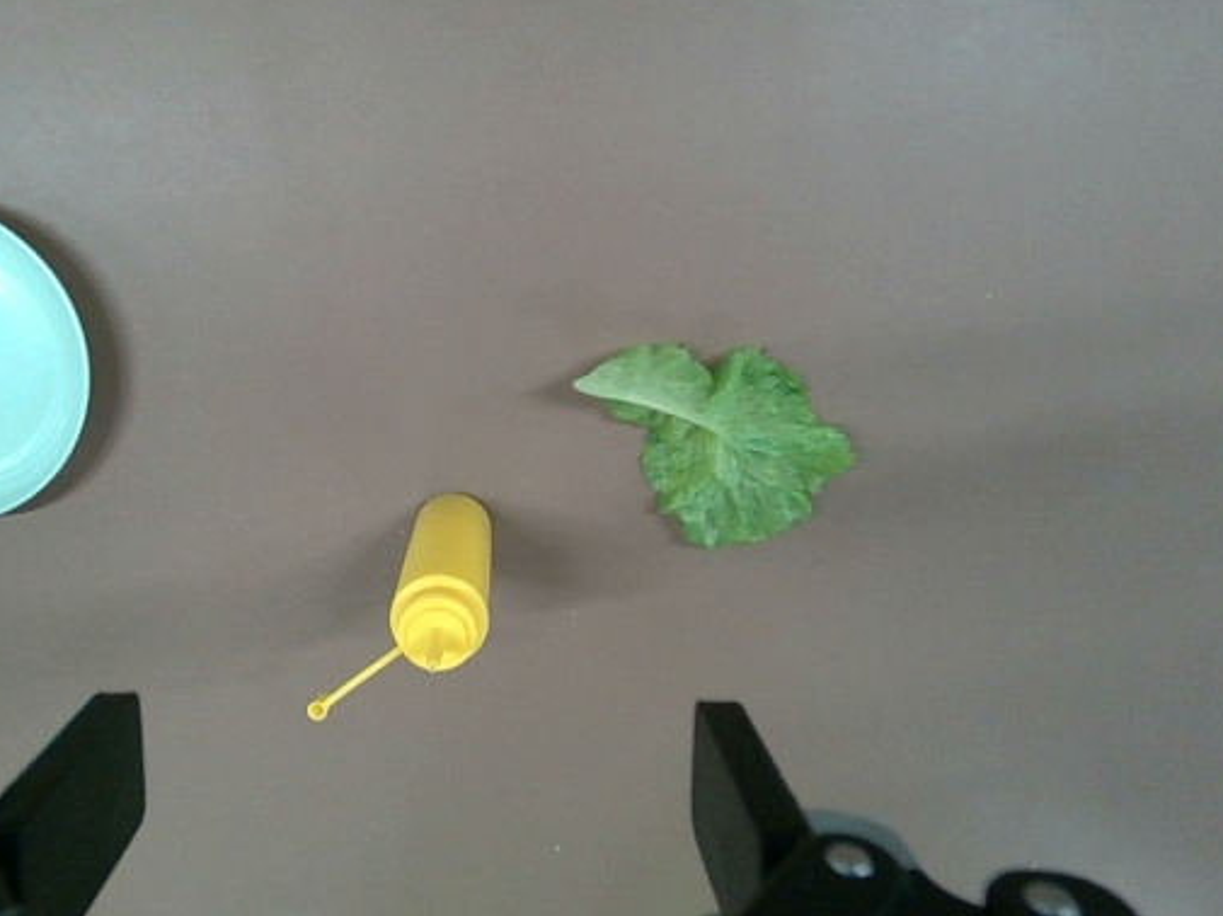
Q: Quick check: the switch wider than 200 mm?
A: I can't find the switch in this picture.
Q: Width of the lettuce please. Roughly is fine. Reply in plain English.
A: Something like 108 mm.
